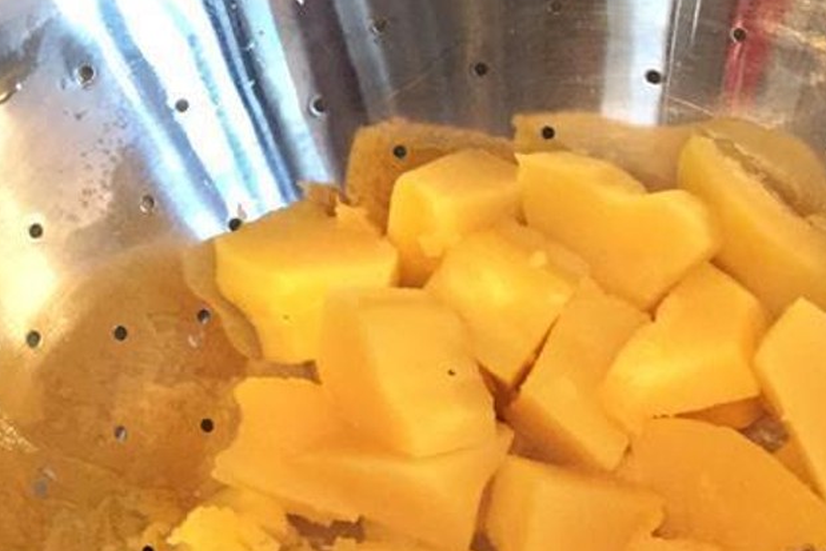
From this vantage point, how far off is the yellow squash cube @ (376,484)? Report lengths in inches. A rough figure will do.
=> 19 in
